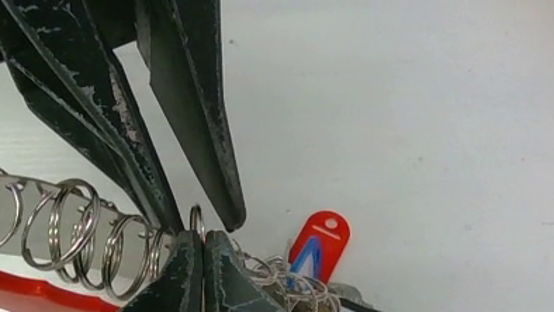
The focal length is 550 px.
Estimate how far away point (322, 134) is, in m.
0.30
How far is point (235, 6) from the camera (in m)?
0.34
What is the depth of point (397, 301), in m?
0.25
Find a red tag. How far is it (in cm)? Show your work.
Location: (317, 250)
Edge pixels: (300, 235), (340, 255)
Size in pixels = √((340 − 300)² + (255 − 235)²) = 45 px
Physical size ≈ 2.1 cm
Depth = focal length × physical size / size in pixels = 550 × 2.1 / 45 = 25.7 cm
